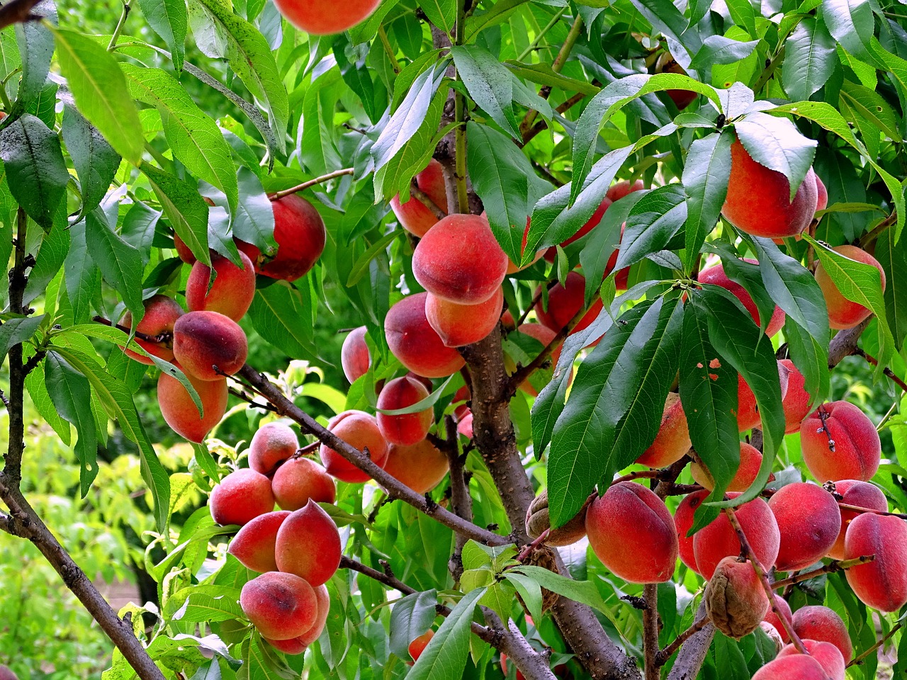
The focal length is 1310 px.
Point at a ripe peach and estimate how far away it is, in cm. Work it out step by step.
Location: (633, 533)
Endpoints: (606, 491), (663, 580)
Span in the image = sqrt((663 - 606)^2 + (580 - 491)^2) = 106 px
Actual span ≈ 7.2 cm
Depth = focal length * actual span / span in the image = 1310 * 7.2 / 106 = 89.0 cm
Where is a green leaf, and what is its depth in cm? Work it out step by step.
Location: (186, 129)
Endpoints: (128, 64), (237, 201)
Span in the image = sqrt((237 - 128)^2 + (201 - 64)^2) = 175 px
Actual span ≈ 11.3 cm
Depth = focal length * actual span / span in the image = 1310 * 11.3 / 175 = 84.6 cm
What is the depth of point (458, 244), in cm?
94.3
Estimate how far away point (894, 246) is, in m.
0.98
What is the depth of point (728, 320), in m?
0.83
